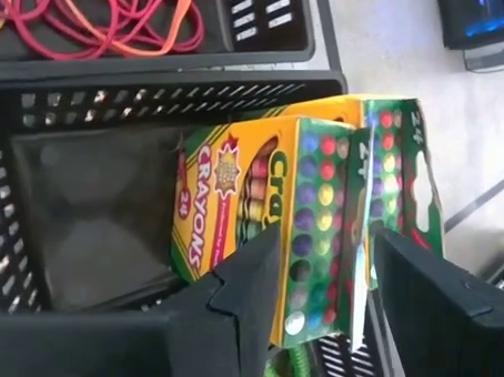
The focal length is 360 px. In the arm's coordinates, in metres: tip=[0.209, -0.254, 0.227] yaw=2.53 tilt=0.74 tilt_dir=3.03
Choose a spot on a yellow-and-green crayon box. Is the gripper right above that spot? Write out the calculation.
Yellow-and-green crayon box: pixel (304, 217)
Going straight down, the gripper lands at: (328, 238)
Offset right in the image ≈ -0.009 m
Offset up in the image ≈ 0.007 m
Image right, in the arm's axes = (cos(yaw), sin(yaw)) = (cos(2.53), sin(2.53)) = (-0.819, 0.574)
Image up, in the arm's axes = (-sin(yaw), cos(yaw)) = (-0.574, -0.819)
Move = offset right · image right + offset up · image up = -0.009 · (-0.819, 0.574) + 0.007 · (-0.574, -0.819) = (0.003, -0.011) m
Goal = tip + move = (0.209, -0.254) + (0.003, -0.011) = (0.212, -0.265) m
Distance to move = √(0.003² + (-0.011)²) = 0.011 m
Lined up (within 0.02 m)? 0.011 < 0.02, so yes
